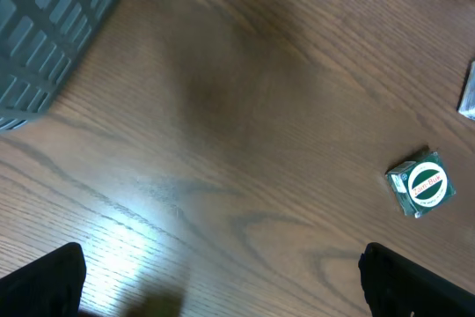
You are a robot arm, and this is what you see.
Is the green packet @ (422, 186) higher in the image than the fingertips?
Yes.
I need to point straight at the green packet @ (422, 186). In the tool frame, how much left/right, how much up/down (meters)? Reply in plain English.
The alignment correction needed for the green packet @ (422, 186) in the end effector's frame is 0.252 m to the right and 0.113 m down.
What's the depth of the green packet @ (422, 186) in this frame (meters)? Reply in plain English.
The range from the camera to the green packet @ (422, 186) is 0.352 m.
